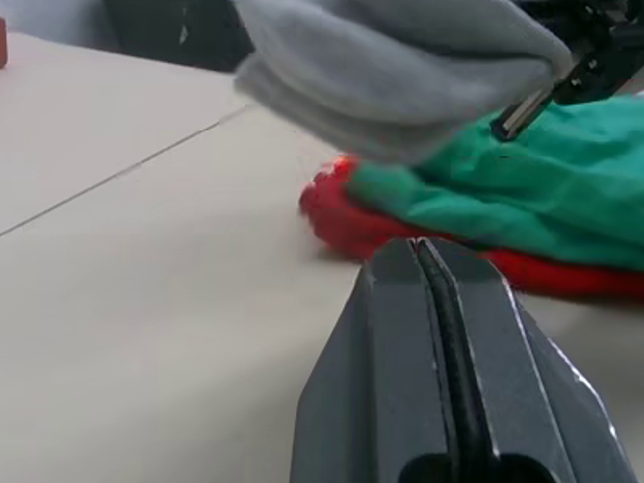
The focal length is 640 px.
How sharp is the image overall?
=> Somewhat blurry and soft
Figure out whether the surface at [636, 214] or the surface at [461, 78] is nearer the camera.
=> surface at [461, 78]
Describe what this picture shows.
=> A dark gripper points over a pale surface towards a heap of green and red fabric, with a folded grey cloth and part of another black mechanism above.
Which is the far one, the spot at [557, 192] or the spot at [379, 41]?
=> spot at [557, 192]
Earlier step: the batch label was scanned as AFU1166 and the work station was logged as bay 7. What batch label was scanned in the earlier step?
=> The batch label scanned was AFU1166.
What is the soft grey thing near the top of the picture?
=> It is a folded piece of grey cloth.
